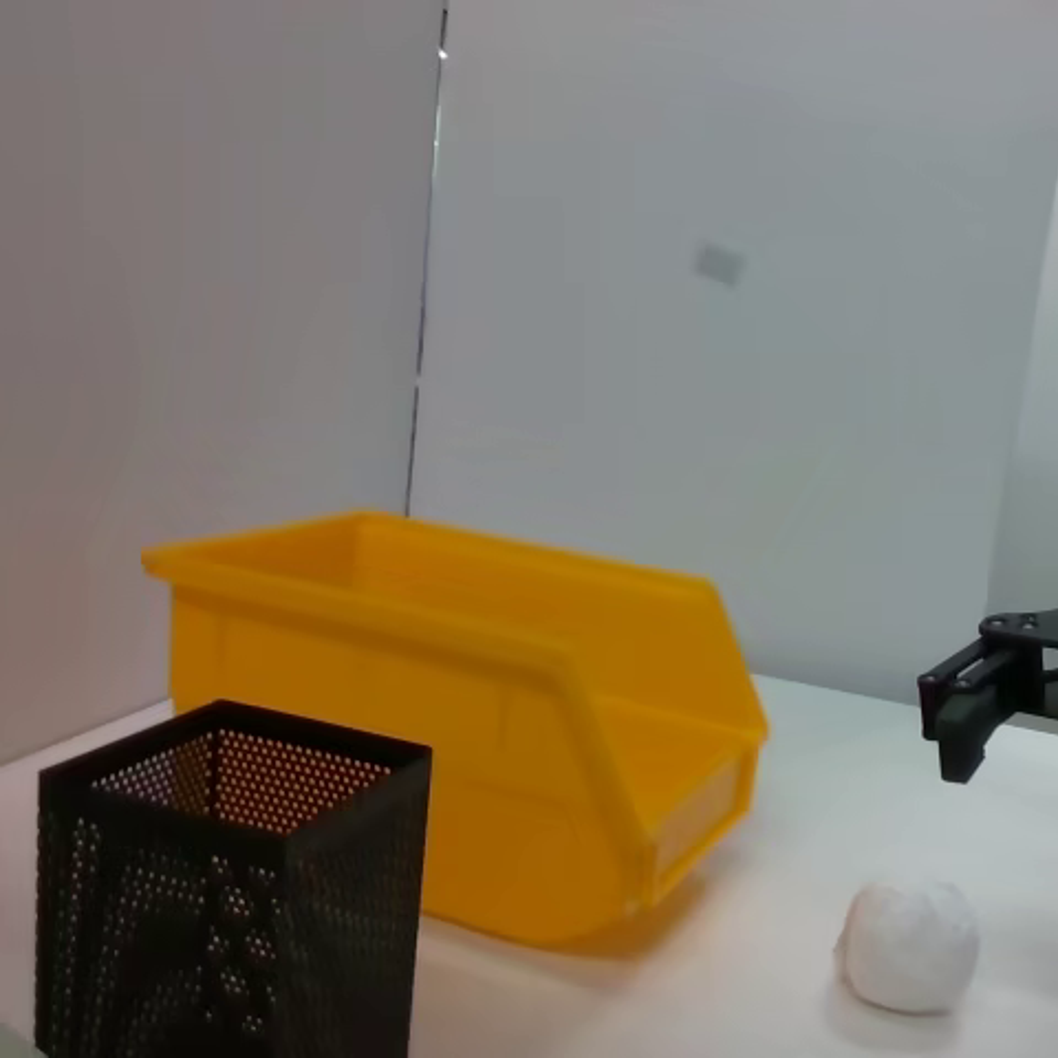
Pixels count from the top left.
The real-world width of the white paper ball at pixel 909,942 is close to 2 in.
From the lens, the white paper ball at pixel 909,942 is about 19 in away.
